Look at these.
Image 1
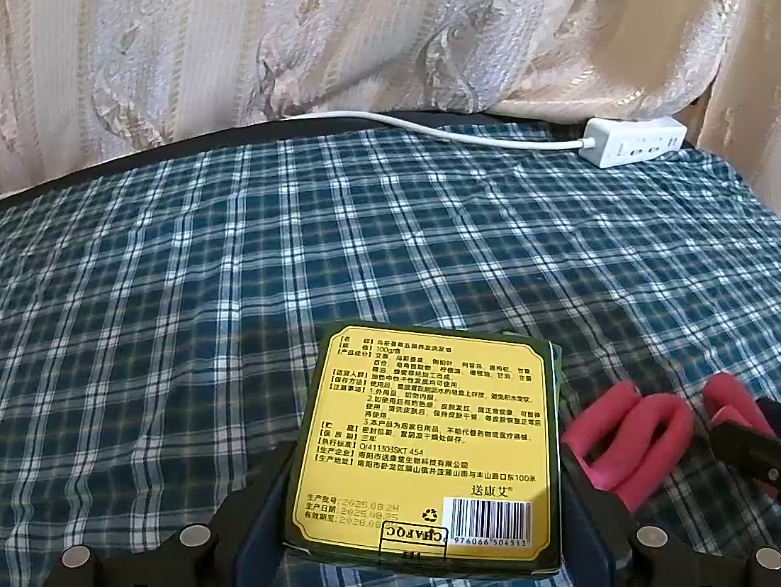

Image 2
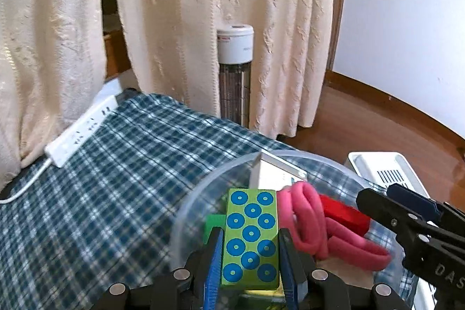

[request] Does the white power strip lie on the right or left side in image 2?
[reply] Left
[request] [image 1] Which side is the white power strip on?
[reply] Right
